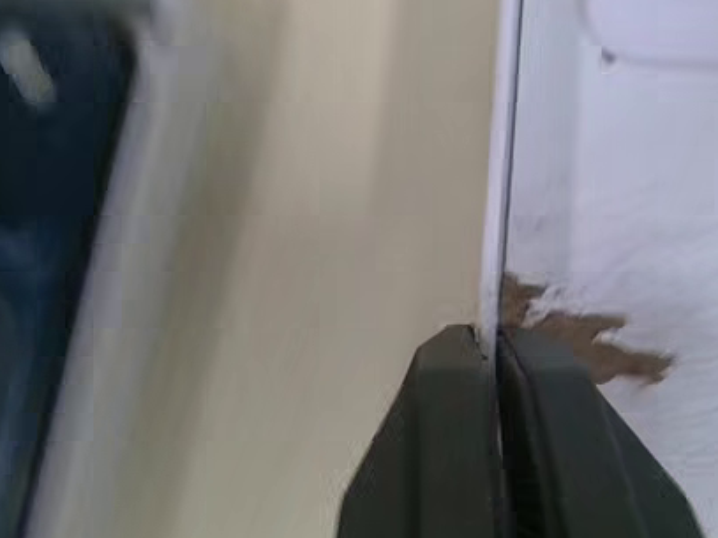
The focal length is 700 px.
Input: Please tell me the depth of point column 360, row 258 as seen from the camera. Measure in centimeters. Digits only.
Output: 12.8
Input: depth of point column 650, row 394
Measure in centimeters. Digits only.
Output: 10.6
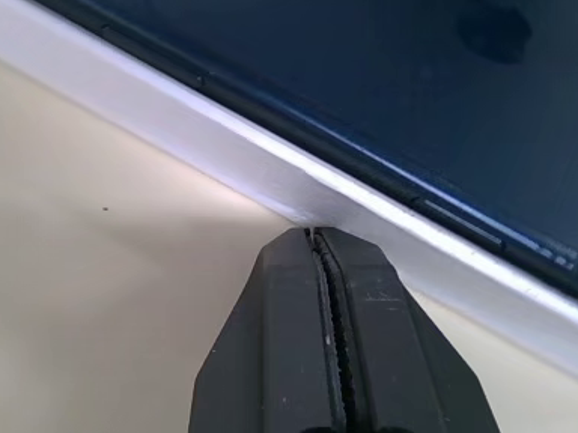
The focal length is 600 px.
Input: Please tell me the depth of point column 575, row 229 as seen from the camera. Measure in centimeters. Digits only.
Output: 9.2
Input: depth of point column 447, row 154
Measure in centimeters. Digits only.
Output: 8.9
